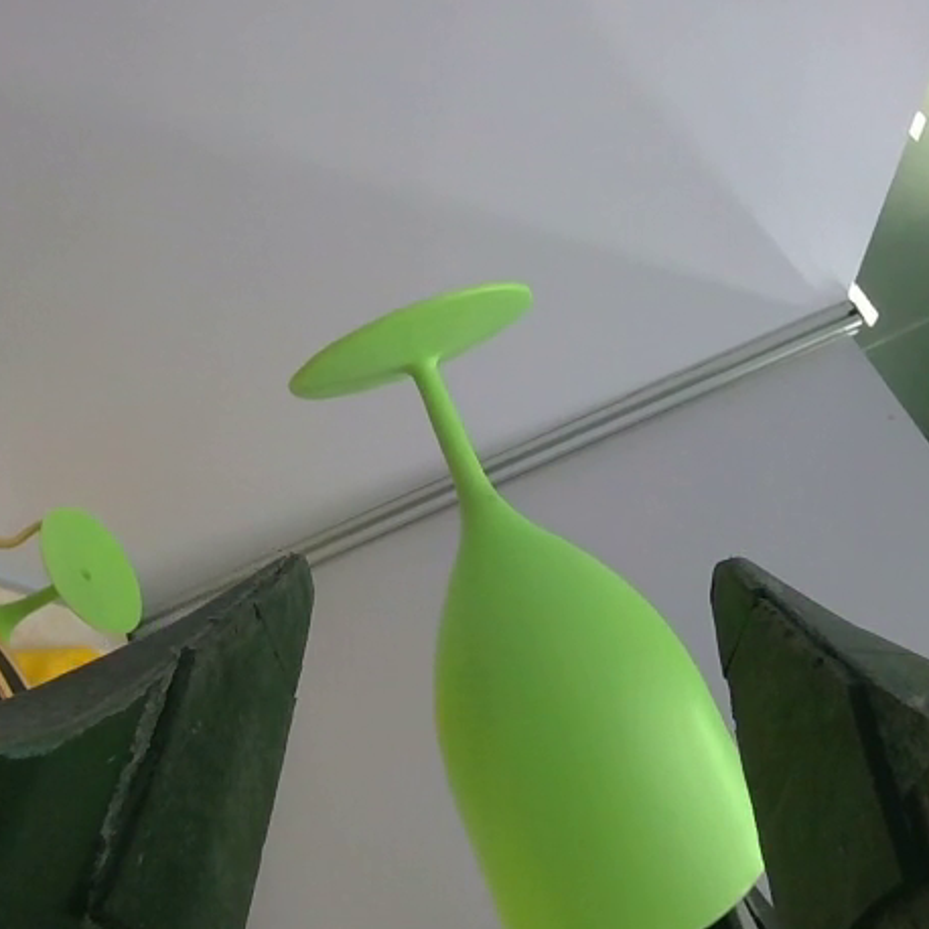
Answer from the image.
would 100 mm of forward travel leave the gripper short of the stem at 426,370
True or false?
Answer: false
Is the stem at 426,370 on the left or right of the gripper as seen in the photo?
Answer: left
